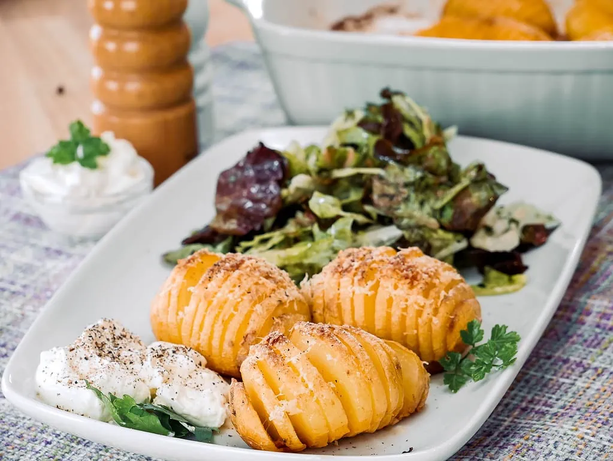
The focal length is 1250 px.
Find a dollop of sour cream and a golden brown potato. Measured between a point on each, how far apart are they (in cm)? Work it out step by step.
Dollop of sour cream: at (131, 376), depth ~ 46.7 cm
Golden brown potato: at (323, 386), depth ~ 44.3 cm
Difference in the image plane ~ 7.2 cm
Depth difference = 46.7 - 44.3 = 2.4 cm
Straight-line distance = sqrt(difference in the image plane**2 + depth difference**2) = sqrt(7.2**2 + 2.4**2) = 7.6 cm
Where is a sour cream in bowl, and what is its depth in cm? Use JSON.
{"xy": [85, 183], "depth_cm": 61.5}
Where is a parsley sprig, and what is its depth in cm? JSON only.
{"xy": [150, 417], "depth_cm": 44.7}
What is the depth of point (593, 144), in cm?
69.5
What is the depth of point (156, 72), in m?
0.664
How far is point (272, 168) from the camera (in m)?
0.601
